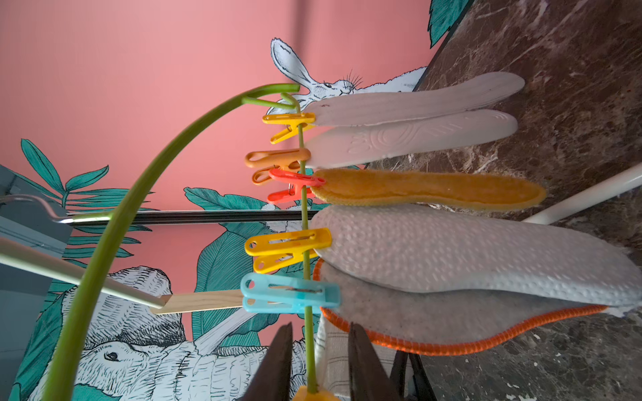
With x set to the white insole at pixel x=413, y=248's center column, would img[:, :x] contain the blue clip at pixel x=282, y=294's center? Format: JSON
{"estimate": "yes"}
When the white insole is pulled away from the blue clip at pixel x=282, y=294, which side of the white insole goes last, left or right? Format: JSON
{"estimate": "left"}
